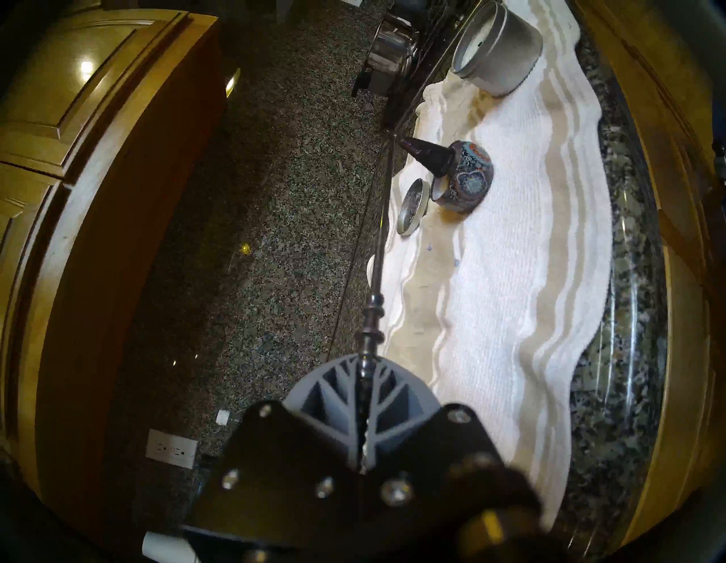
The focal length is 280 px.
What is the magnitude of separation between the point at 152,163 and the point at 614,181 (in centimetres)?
65.0

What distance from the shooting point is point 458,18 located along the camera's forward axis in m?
0.41

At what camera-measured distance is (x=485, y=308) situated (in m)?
0.20

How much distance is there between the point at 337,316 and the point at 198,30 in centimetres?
69.0

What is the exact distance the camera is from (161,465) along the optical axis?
0.51 meters

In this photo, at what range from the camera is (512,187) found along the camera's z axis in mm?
201

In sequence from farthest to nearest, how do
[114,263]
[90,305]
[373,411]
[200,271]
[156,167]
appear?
[200,271] > [156,167] > [114,263] > [90,305] > [373,411]

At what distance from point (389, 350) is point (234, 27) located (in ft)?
3.67

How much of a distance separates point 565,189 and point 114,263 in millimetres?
637

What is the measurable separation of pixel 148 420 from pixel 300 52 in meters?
1.13

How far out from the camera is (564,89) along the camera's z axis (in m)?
0.16

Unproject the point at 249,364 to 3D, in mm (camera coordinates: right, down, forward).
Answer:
(-256, 188, 613)

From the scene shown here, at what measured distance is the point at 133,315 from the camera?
55.2cm

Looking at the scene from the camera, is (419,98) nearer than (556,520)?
No

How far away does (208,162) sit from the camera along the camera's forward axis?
660 millimetres

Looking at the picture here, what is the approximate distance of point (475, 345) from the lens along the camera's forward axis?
19.4 cm

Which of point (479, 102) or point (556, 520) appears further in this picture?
point (479, 102)

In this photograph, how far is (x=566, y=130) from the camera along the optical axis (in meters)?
0.16

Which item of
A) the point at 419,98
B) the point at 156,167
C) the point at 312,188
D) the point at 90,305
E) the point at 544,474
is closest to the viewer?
the point at 544,474

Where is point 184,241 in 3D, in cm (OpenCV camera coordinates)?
(-41.7, -9.5, 61.4)

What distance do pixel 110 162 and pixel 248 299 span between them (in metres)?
0.39

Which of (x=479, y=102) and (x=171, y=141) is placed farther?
(x=171, y=141)

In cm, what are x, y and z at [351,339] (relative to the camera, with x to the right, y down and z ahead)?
(-1.8, 11.0, 52.7)
